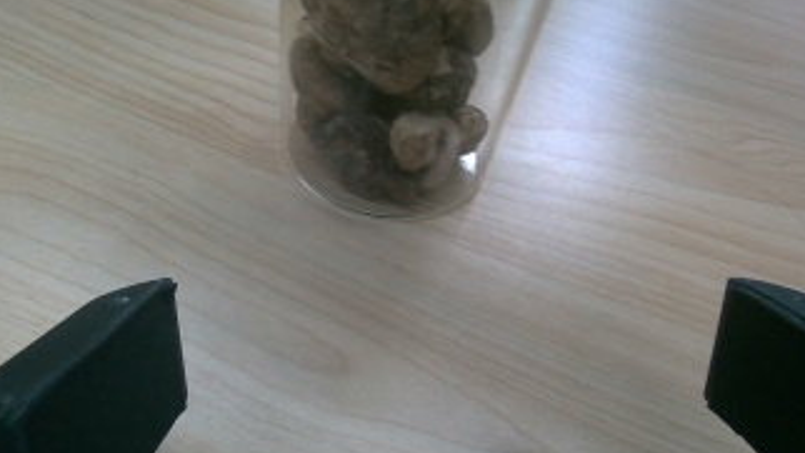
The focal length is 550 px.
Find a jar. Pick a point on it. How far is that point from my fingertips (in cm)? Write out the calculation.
Where the fingertips would meet: at (441, 291), depth: about 11.2 cm
Jar: at (408, 31), depth: about 11.3 cm
Forward = object depth - fingertip depth = 11.3 - 11.2 = 0.1 cm
Right of the fingertips: about -0.7 cm
Down from the fingertips: about -5.4 cm
Straight-line distance = sqrt(forward^2 + right^2 + down^2) = sqrt(0.1^2 + (-0.7)^2 + (-5.4)^2) = 5.4 cm
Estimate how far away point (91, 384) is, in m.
0.06
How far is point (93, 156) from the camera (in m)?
0.15
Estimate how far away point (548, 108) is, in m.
0.20
